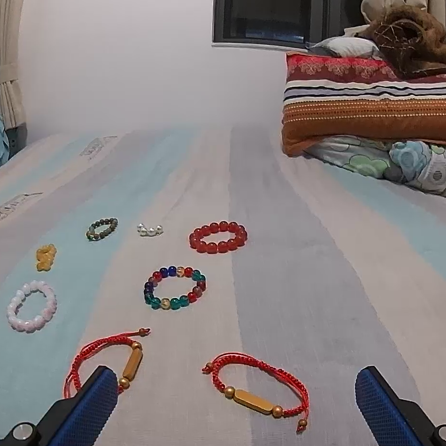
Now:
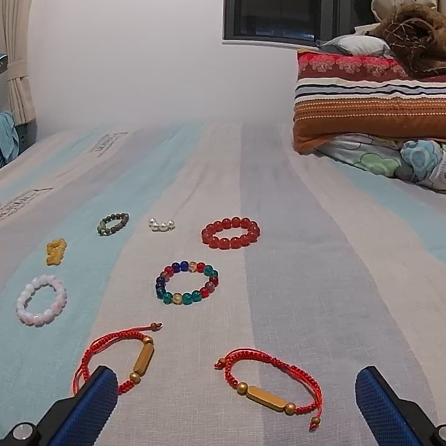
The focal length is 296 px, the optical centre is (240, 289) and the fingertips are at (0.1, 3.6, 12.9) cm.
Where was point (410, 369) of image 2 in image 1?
[398, 373]
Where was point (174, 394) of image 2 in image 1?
[163, 399]
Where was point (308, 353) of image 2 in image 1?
[296, 358]
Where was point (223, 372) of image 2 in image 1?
[210, 376]
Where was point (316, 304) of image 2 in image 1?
[305, 309]
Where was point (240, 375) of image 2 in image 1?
[227, 379]
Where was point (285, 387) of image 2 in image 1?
[272, 390]
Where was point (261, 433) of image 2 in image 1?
[249, 437]
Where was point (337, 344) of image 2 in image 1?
[324, 348]
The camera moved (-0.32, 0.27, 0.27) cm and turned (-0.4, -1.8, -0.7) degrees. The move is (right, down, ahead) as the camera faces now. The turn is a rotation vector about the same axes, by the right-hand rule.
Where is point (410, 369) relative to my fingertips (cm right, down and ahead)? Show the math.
Match in image 1: (398, 373)
Lens distortion: too large to triangulate
Estimated depth ~ 22.1 cm
Right of the camera ~ 14.9 cm
Down from the camera ~ 7.0 cm
Offset = (right, down, depth) - fingertips = (14.9, 7.0, 22.1) - (0.1, 3.6, 12.9) = (14.8, 3.4, 9.2) cm
Between the fingers? no
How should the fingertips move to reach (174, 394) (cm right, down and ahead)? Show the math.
Match in image 1: (163, 399)
Lens distortion: too large to triangulate
Estimated depth ~ 20.2 cm
Right of the camera ~ -4.8 cm
Down from the camera ~ 7.7 cm
Offset = (right, down, depth) - fingertips = (-4.8, 7.7, 20.2) - (0.1, 3.6, 12.9) = (-4.9, 4.1, 7.3) cm
Between the fingers? no
